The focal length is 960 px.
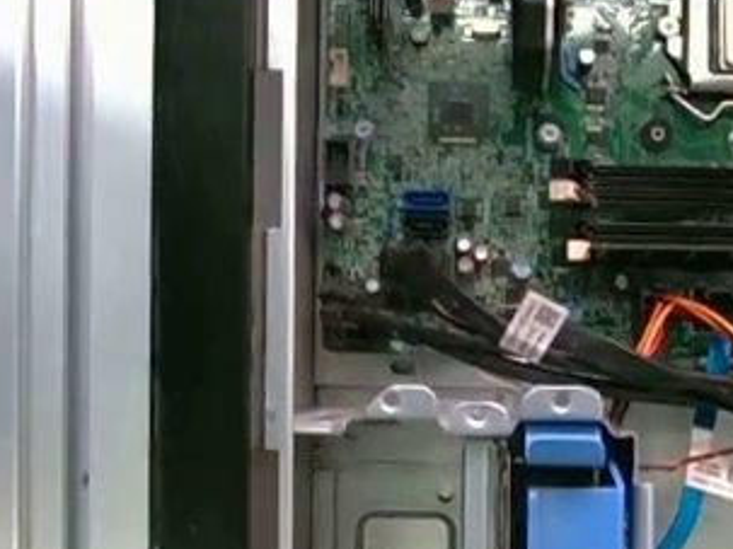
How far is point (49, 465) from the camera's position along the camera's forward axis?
0.38 metres

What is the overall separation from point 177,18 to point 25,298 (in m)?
0.21

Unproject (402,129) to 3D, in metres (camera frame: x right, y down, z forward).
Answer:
(0.014, -0.051, 0.353)

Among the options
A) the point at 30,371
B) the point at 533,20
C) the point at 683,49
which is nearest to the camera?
the point at 533,20

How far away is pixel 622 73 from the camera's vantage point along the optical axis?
0.34 m

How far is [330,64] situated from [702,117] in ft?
0.44

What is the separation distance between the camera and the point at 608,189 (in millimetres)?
333

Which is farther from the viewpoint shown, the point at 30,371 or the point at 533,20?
the point at 30,371

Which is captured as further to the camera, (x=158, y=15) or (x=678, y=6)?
(x=678, y=6)

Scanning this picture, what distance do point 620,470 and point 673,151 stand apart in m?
0.17

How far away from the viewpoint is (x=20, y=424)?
1.247 ft

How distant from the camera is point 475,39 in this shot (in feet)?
1.16

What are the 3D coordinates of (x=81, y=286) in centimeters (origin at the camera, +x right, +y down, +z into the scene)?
(-10.6, 0.6, 38.3)

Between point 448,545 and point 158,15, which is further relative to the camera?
point 448,545

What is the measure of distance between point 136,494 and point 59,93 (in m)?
0.15

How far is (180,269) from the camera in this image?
7.64 inches

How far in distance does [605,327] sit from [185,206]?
0.610 feet

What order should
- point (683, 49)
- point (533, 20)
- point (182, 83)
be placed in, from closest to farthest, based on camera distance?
point (182, 83)
point (533, 20)
point (683, 49)

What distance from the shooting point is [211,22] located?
0.20m

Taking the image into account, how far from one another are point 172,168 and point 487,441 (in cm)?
8.4

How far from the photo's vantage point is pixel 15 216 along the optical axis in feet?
1.28

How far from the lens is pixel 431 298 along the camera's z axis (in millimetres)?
294

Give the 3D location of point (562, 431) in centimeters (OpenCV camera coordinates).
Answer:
(4.1, 3.3, 19.7)
